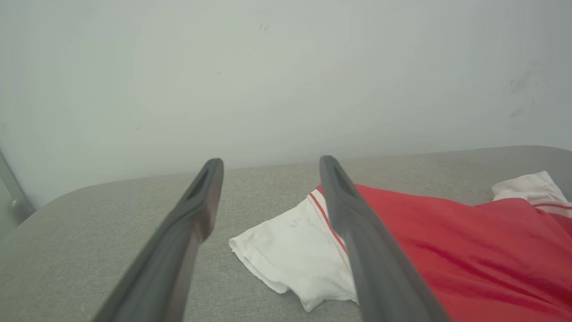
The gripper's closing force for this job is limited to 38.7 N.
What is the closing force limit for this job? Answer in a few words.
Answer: 38.7 N
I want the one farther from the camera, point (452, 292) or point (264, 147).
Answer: point (264, 147)
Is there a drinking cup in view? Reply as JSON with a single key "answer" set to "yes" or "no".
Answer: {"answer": "no"}
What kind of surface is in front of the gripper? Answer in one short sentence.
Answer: It is a flat grey surface with a pale wall behind it.
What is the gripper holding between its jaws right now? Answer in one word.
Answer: Nothing
